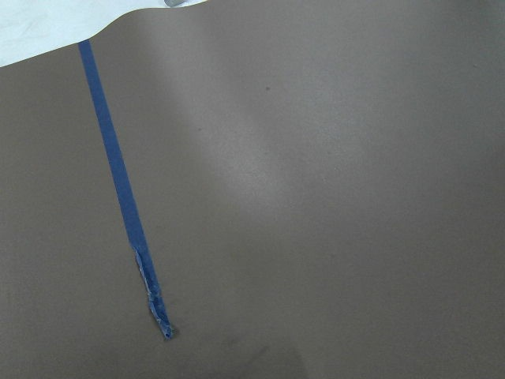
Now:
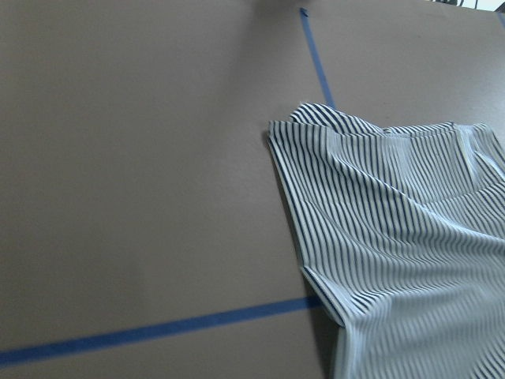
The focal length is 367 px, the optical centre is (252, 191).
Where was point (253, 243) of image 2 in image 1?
out of view
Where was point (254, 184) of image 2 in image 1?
out of view
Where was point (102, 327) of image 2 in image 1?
out of view
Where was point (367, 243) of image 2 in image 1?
out of view
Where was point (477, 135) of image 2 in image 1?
out of view
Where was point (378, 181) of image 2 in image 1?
out of view
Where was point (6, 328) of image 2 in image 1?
out of view
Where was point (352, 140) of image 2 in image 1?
out of view
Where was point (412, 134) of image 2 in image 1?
out of view
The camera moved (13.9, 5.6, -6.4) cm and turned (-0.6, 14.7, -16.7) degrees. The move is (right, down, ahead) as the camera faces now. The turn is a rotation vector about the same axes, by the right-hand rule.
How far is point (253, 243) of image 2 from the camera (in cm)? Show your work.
Match in image 1: out of view, so can't triangulate
Estimated depth ≈ 31.1 cm
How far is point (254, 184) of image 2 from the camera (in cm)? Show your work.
Match in image 1: out of view, so can't triangulate
Estimated depth ≈ 33.5 cm
